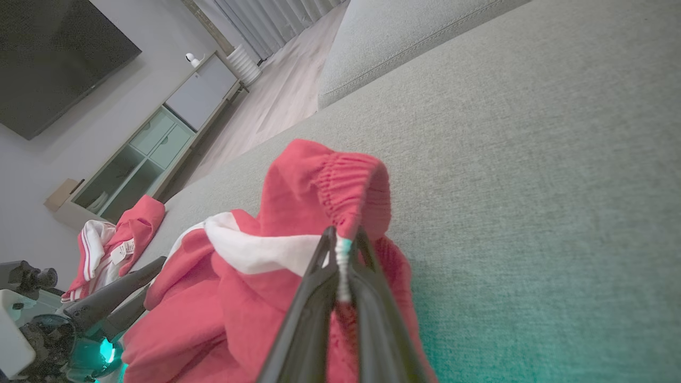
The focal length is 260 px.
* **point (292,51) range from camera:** 2855mm
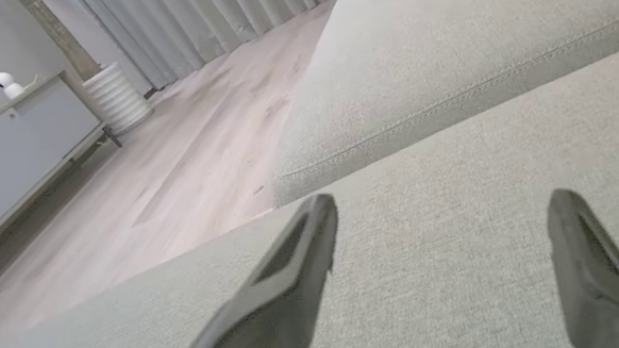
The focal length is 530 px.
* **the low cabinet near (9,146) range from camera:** 2629mm
